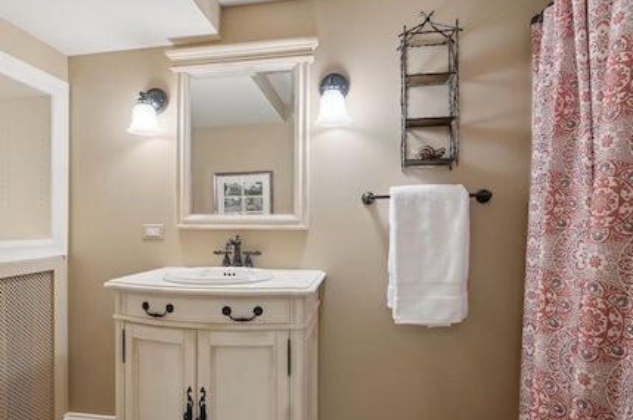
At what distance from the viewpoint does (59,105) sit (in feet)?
5.95

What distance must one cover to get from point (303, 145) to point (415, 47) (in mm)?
656

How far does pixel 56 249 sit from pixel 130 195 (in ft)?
1.55

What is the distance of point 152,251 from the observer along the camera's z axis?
5.95 ft

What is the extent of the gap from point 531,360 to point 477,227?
55cm

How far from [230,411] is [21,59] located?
73.1 inches

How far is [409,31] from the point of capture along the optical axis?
172cm

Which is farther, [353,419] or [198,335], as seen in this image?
[353,419]

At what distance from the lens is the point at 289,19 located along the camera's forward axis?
1785 millimetres

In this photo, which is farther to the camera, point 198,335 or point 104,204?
point 104,204

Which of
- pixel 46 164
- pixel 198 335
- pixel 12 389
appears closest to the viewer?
pixel 198 335

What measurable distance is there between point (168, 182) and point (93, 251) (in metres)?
0.57

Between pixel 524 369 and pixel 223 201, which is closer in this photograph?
pixel 524 369

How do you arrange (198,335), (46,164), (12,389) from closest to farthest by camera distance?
(198,335) < (12,389) < (46,164)

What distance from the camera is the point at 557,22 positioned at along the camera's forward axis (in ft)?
4.59

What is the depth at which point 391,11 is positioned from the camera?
1.73 metres

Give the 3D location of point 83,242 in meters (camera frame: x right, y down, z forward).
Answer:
(-1.27, 0.18, 1.84)

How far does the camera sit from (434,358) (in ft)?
5.44

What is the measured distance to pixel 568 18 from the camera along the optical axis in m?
1.37

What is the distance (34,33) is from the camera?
1.68 m

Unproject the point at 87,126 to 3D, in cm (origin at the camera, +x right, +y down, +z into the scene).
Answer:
(-124, -45, 187)

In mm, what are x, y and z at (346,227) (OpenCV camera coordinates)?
(126, 88, 1718)

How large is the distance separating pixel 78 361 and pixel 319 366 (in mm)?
1313
